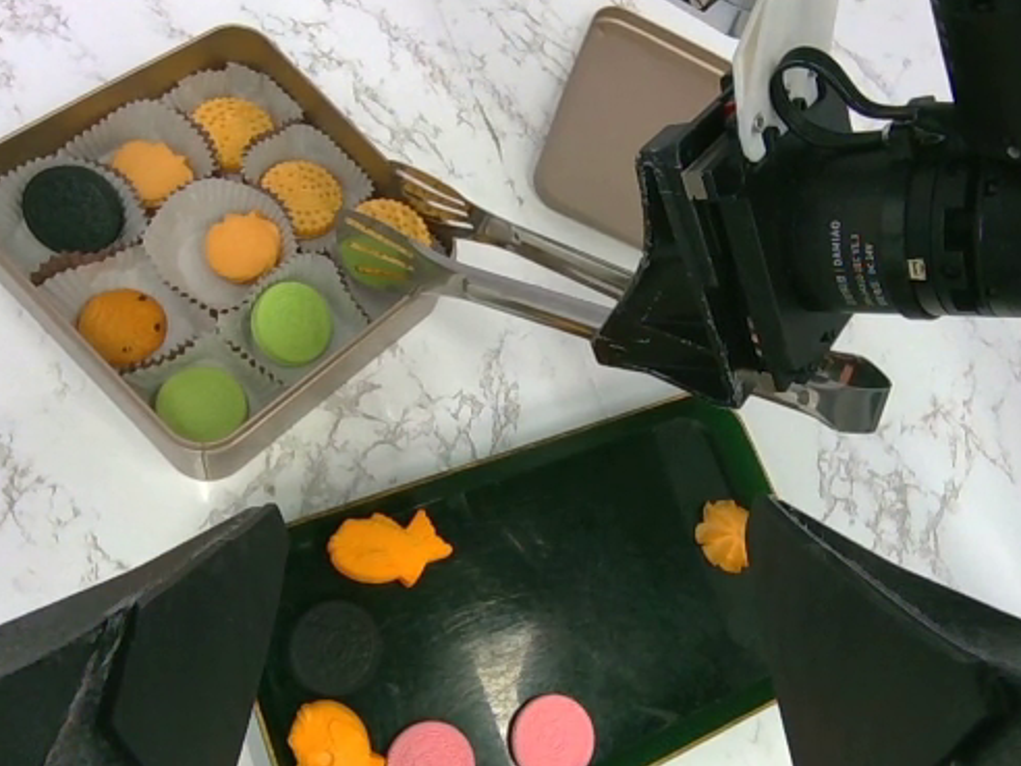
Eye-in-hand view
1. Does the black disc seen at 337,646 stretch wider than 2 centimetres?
Yes
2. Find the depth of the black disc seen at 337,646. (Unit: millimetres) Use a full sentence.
The z-distance from the camera to the black disc seen at 337,646 is 397 millimetres.
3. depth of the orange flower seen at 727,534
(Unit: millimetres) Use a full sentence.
The orange flower seen at 727,534 lies at roughly 484 millimetres from the camera.
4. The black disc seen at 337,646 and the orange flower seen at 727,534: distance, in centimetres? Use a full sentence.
The estimated distance from the orange flower seen at 727,534 to the black disc seen at 337,646 is 23.3 centimetres.
